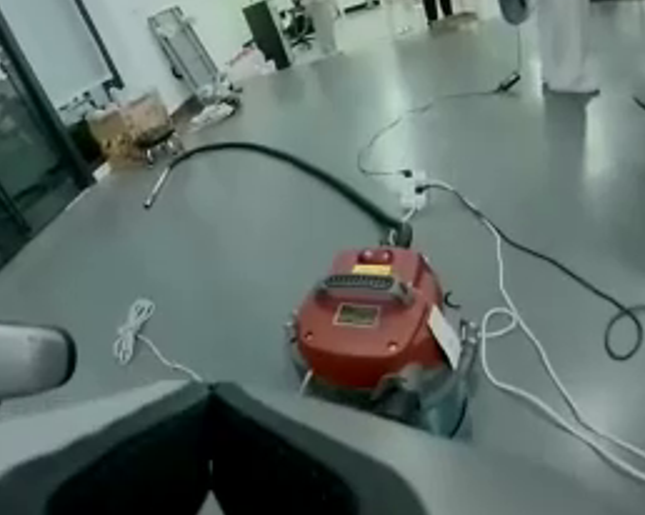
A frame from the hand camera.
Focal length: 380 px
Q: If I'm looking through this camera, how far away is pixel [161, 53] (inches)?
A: Around 124.0 inches.
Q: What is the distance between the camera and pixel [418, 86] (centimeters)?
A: Close to 235.6 centimeters.
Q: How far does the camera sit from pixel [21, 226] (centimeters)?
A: 207.1 centimeters, roughly.
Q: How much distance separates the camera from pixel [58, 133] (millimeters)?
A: About 2291 millimeters from the camera.
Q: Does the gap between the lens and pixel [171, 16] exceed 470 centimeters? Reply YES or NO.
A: NO
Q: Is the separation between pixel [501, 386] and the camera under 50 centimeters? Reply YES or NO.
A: NO
